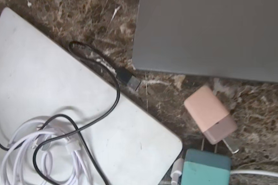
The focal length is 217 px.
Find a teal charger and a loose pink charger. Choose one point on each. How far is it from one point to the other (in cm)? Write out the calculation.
Teal charger: pixel (206, 179), depth ≈ 20.1 cm
Loose pink charger: pixel (209, 113), depth ≈ 19.1 cm
Offset in the image plane ≈ 5.7 cm
Depth offset = 20.1 - 19.1 = 1.0 cm
Distance = √(offset in the image plane² + depth offset²) = √(5.7² + 1.0²) = 5.8 cm
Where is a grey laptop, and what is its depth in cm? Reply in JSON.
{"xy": [272, 0], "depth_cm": 19.5}
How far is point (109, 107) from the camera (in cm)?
25.4
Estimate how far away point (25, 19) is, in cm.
30.9
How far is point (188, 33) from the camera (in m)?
0.221
